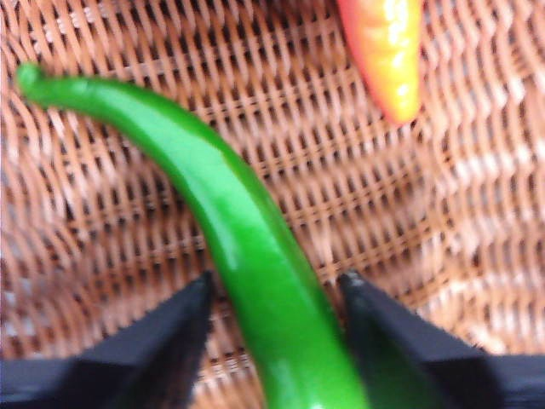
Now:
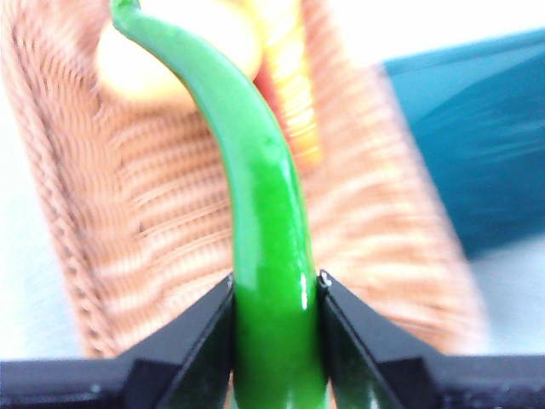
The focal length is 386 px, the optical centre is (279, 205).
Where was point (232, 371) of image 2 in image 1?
moved
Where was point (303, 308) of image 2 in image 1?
moved
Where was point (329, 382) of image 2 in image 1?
moved
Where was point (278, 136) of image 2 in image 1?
moved
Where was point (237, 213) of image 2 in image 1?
moved
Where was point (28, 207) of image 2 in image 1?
out of view
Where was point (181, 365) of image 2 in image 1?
on the gripper
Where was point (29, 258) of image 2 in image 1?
out of view
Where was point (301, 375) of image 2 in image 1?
moved
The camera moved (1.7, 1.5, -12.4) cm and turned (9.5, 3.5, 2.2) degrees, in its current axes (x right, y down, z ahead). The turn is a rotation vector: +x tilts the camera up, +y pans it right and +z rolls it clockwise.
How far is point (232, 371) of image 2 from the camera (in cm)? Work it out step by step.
Match in image 1: it moved, so can't triangulate
Depth ~ 11.0 cm
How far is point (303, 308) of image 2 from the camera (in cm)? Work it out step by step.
Match in image 1: it moved, so can't triangulate
Depth ~ 10.4 cm
